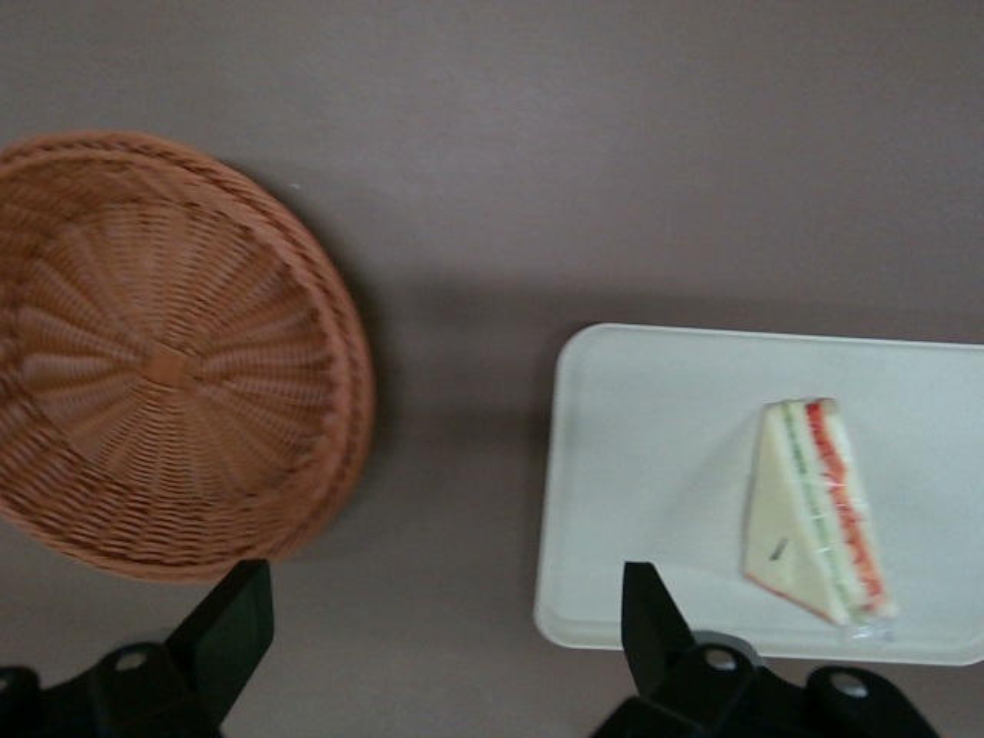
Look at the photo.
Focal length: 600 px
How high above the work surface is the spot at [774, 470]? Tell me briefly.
Its height is 0.026 meters.
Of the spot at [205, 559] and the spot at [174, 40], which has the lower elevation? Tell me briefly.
The spot at [174, 40] is lower.
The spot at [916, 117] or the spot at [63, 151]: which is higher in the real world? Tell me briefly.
It's the spot at [63, 151].
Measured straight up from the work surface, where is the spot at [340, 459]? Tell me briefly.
It's 0.059 meters up.
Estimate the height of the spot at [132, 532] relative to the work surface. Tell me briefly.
It's 0.034 meters up.
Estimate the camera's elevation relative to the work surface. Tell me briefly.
It's 0.405 meters up.
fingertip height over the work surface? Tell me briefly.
The tips are 0.264 meters up.
